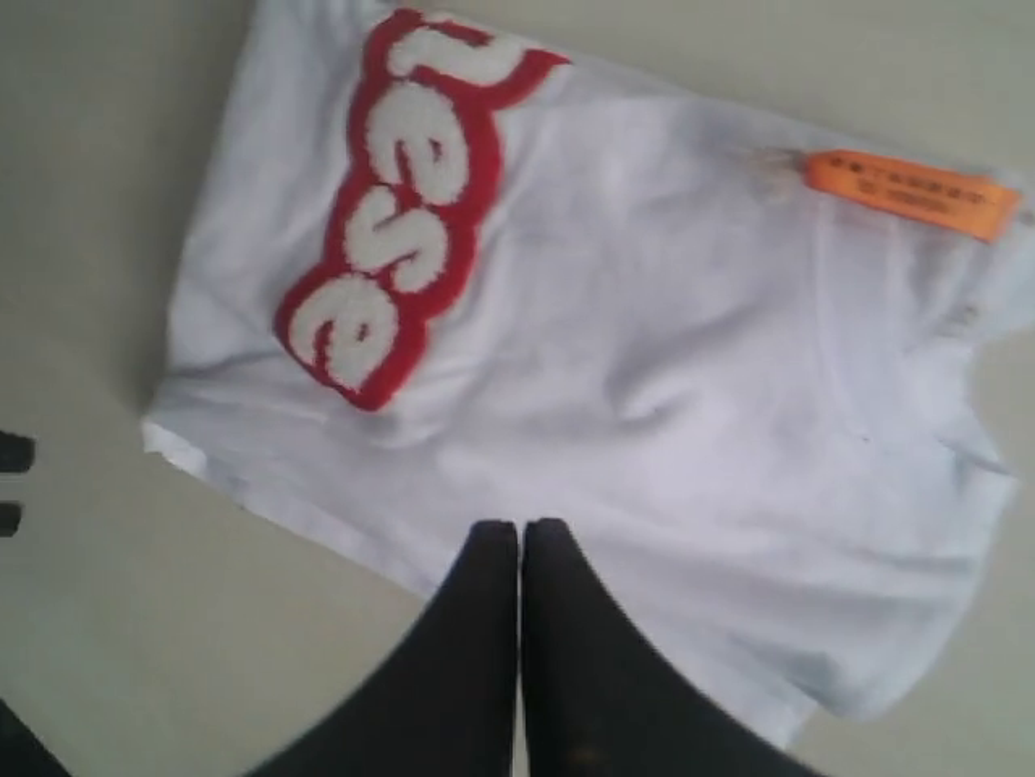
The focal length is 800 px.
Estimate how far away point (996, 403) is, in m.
0.261
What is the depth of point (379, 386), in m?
0.313
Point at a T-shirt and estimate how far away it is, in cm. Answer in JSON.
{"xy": [680, 421], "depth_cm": 28.0}
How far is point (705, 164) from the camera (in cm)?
28.1
